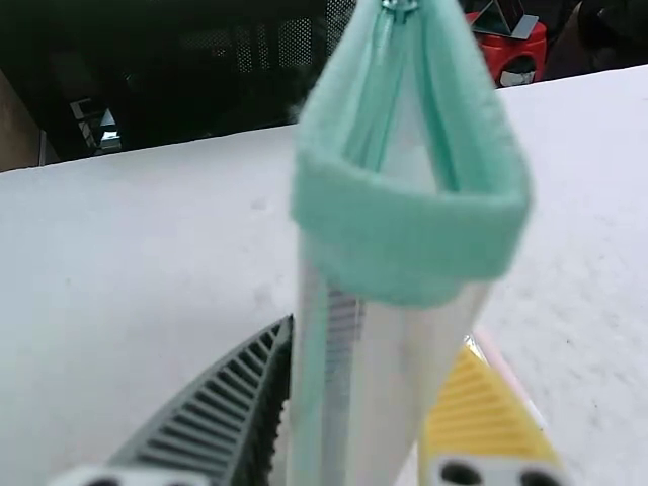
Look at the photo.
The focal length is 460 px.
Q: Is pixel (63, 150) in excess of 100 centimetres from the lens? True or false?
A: True.
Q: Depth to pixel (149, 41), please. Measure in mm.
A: 512 millimetres.
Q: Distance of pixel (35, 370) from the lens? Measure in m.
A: 0.271 metres.
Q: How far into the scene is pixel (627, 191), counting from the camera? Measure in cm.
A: 39.4 centimetres.
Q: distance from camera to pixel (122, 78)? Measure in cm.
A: 56.0 centimetres.
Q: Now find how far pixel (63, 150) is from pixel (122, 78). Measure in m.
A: 0.908 metres.
